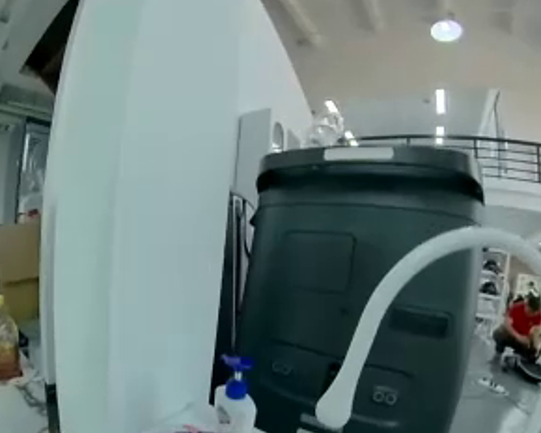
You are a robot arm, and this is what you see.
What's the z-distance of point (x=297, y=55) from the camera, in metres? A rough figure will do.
Estimated at 5.83 m.
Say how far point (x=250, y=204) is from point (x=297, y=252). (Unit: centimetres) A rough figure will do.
My estimate is 60 cm.
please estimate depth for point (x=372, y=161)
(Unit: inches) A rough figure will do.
The depth is 22 in.
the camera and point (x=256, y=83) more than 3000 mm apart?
No.
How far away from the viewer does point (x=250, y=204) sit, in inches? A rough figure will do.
Approximately 47 in.
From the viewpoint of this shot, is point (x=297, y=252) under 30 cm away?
No.
